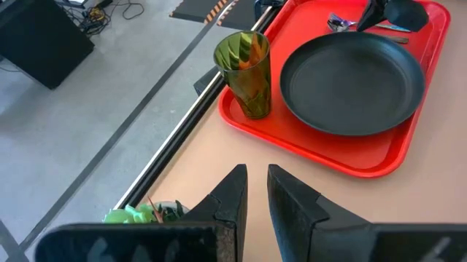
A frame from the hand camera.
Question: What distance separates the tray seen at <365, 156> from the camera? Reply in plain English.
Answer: That's 0.401 metres.

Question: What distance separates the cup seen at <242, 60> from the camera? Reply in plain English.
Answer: That's 0.437 metres.

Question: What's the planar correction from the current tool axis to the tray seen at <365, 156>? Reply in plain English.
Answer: The alignment correction needed for the tray seen at <365, 156> in gripper coordinates is 0.211 metres right and 0.118 metres down.

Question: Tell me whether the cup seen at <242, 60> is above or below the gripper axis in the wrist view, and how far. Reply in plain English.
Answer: Shift 0.034 metres up to line up.

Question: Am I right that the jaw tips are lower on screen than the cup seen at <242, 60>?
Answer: Yes.

